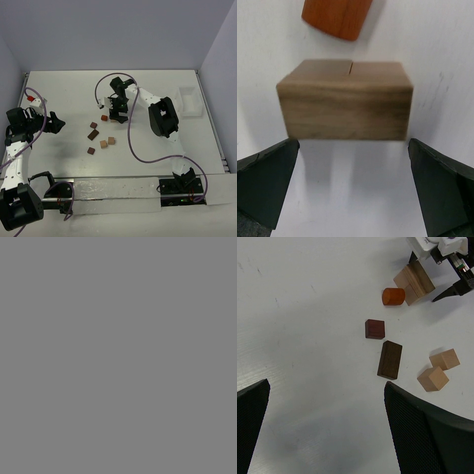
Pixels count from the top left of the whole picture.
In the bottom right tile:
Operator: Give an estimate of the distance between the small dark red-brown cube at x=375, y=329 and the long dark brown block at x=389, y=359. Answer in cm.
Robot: Best guess: 5.6 cm.
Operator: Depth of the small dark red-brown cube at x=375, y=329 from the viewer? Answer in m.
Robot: 0.329 m or so.
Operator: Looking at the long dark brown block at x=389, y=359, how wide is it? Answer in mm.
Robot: Probably around 33 mm.
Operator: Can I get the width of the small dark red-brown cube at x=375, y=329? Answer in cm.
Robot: Looks like 3.2 cm.
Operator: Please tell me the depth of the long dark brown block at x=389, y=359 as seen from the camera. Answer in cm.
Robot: I'd say 32.2 cm.
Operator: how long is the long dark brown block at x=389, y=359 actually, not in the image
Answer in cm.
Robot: Around 6.2 cm long.
